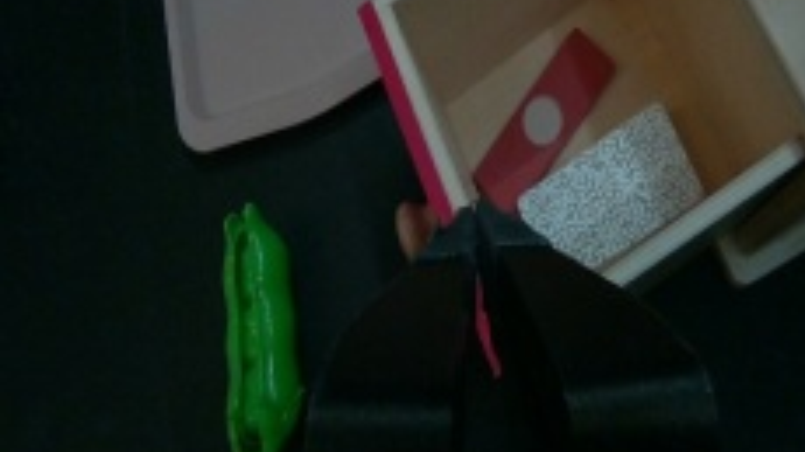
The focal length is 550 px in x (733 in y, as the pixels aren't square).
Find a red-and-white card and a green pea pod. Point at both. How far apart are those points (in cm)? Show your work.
Red-and-white card: pixel (554, 106), depth: about 26.6 cm
Green pea pod: pixel (253, 331), depth: about 24.3 cm
Offset in the image plane: about 15.7 cm
Depth offset = 26.6 - 24.3 = 2.3 cm
Distance = sqrt(offset in the image plane^2 + depth offset^2) = sqrt(15.7^2 + 2.3^2) = 15.9 cm
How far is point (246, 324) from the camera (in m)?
0.24
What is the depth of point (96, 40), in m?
0.34
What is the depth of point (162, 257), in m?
0.28
